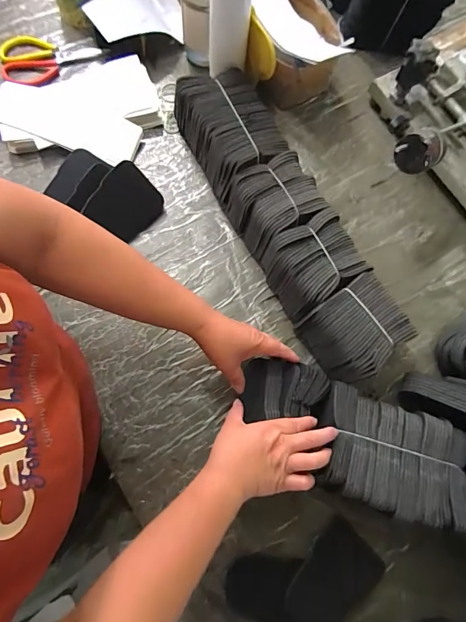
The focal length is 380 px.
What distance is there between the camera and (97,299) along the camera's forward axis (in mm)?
433

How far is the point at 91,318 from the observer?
585mm

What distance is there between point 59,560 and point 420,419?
566mm

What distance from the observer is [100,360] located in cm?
57.0

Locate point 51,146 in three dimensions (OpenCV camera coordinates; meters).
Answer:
(-0.304, -0.276, 0.634)

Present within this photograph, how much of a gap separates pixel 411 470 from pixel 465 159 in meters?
0.53

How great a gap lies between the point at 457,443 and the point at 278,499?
0.848 feet

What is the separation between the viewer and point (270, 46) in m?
0.61

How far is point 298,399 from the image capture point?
19.95 inches

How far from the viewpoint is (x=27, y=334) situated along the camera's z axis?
293 mm

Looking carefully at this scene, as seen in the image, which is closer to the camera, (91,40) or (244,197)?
(244,197)

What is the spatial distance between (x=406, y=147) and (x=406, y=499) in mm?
469

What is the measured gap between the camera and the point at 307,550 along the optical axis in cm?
52.1

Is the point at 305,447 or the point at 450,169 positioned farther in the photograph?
the point at 450,169

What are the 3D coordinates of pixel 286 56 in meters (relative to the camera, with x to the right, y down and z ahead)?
(0.088, -0.422, 0.626)

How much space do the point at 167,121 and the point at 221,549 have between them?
700 mm

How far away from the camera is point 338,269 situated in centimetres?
55.5

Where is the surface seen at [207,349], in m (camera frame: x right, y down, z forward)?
(-0.032, 0.049, 0.476)

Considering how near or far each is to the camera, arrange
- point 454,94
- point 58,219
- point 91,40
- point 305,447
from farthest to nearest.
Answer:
point 91,40
point 454,94
point 305,447
point 58,219

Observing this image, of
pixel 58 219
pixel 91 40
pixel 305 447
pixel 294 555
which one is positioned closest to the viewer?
pixel 58 219

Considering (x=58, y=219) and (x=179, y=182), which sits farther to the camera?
(x=179, y=182)

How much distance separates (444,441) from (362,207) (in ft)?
1.33

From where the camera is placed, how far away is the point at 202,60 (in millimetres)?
714
